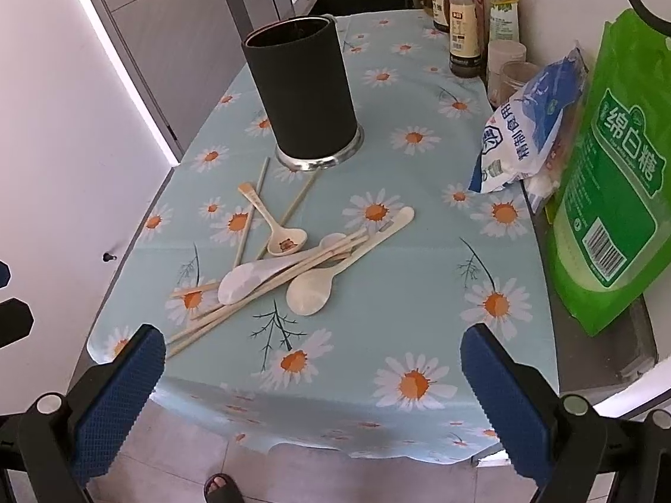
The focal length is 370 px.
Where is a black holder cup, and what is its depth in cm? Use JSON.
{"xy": [295, 62], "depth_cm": 35.1}
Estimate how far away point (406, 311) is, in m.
0.299
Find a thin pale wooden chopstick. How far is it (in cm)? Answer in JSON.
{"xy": [259, 186], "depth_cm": 45.3}
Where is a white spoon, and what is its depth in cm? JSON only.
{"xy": [308, 293], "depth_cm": 32.3}
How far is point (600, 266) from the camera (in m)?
0.207
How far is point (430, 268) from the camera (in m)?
0.320
